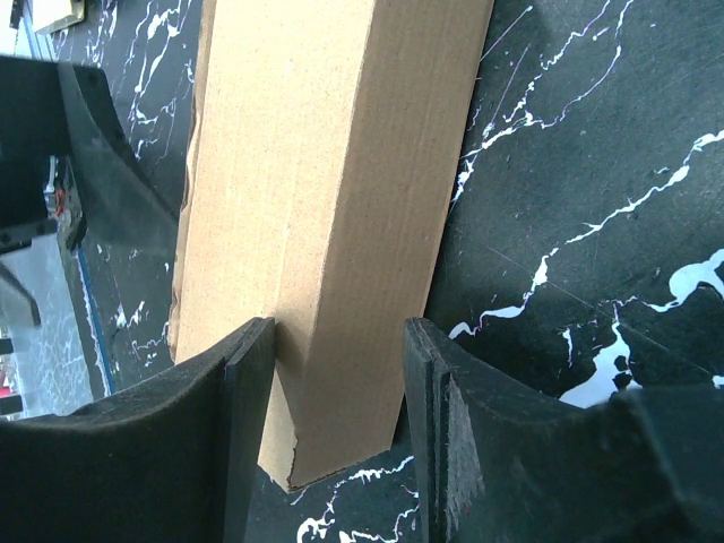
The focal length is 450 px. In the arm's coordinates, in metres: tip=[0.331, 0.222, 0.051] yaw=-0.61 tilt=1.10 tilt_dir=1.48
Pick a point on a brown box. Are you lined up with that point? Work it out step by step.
Brown box: pixel (333, 102)
Spot straight below the gripper: (338, 325)
Offset right in the image: about 0.015 m
Offset up in the image: about 0.066 m
Image right, in the arm's axes = (cos(yaw), sin(yaw)) = (cos(-0.61), sin(-0.61)) = (0.820, -0.573)
Image up, in the arm's axes = (-sin(yaw), cos(yaw)) = (0.573, 0.820)
Move = offset right * image right + offset up * image up = 0.015 * (0.820, -0.573) + 0.066 * (0.573, 0.820) = (0.050, 0.046) m
New position = tip + move = (0.331, 0.222) + (0.050, 0.046) = (0.381, 0.268) m
Length of the move = sqrt(0.050^2 + 0.046^2) = 0.068 m
Lined up (within 0.02 m)? 0.068 >= 0.02, so no
